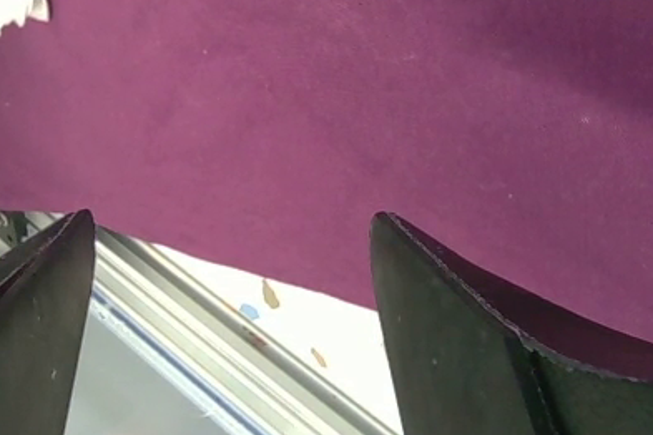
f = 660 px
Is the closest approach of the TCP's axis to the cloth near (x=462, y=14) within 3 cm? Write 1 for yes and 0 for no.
0
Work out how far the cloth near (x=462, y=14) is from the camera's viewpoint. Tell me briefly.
17.7 cm, roughly.
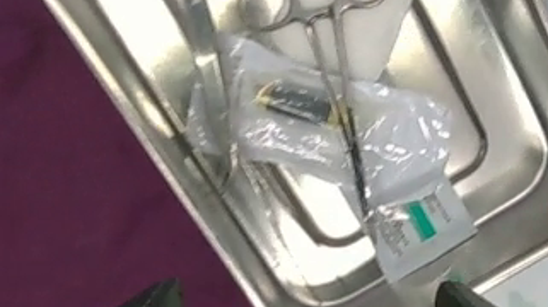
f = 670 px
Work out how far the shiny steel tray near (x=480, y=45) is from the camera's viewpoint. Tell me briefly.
30.1 cm, roughly.
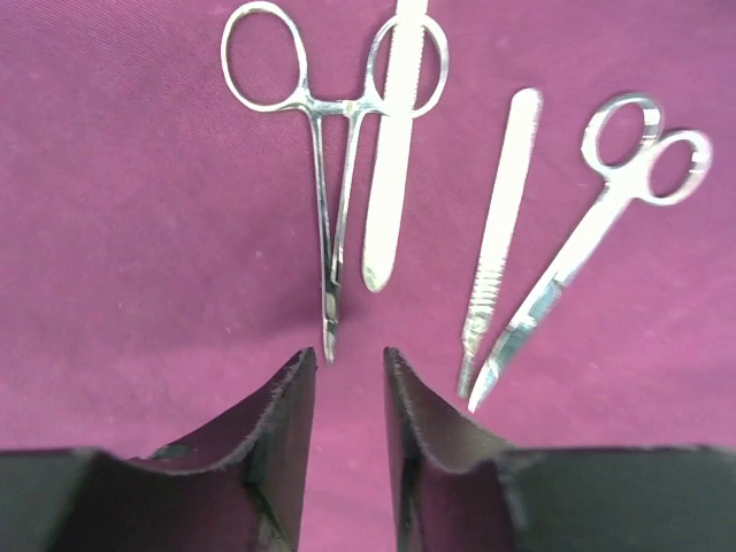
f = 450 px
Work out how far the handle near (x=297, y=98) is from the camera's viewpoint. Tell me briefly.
13.3 cm, roughly.
